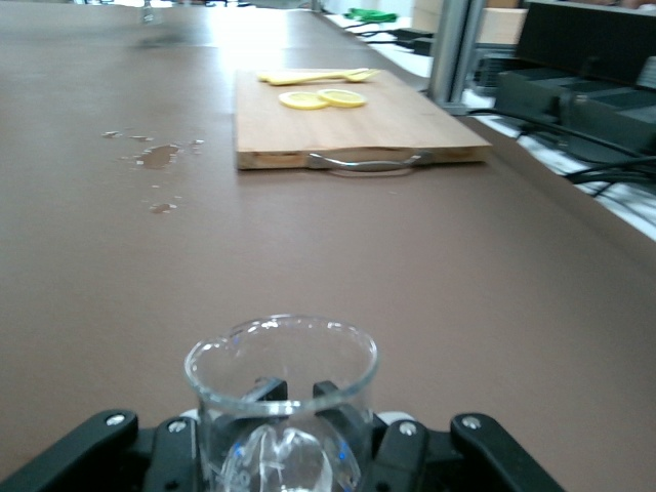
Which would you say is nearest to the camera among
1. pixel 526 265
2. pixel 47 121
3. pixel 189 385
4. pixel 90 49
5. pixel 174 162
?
pixel 189 385

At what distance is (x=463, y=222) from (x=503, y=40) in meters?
0.778

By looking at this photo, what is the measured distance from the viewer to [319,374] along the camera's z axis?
14.7 cm

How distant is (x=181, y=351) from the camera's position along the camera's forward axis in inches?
7.26

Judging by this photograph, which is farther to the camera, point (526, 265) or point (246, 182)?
point (246, 182)

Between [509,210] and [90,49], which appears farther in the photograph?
[90,49]

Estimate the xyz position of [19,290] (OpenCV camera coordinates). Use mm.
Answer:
(-168, 23, 212)

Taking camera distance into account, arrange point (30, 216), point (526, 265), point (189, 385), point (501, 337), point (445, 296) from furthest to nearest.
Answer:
point (30, 216), point (526, 265), point (445, 296), point (501, 337), point (189, 385)

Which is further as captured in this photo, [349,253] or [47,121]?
[47,121]

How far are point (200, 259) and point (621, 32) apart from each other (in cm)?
51.8

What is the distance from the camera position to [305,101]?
450 millimetres

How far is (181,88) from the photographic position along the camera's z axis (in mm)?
552

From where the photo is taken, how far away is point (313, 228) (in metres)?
0.276

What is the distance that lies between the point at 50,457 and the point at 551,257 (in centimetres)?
27.4

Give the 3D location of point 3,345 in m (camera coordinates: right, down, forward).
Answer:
(-0.151, 0.045, 0.182)

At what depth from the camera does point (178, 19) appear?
1155mm

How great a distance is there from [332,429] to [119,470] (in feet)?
0.177

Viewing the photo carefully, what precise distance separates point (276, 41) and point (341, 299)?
86.4cm

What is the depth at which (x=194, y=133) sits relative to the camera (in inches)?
16.28

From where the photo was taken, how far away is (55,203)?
28.7 centimetres

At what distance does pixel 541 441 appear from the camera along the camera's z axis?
0.513 feet

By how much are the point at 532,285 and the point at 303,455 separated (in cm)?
19.0

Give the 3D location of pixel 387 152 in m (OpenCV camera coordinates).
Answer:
(0.052, -0.087, 0.362)
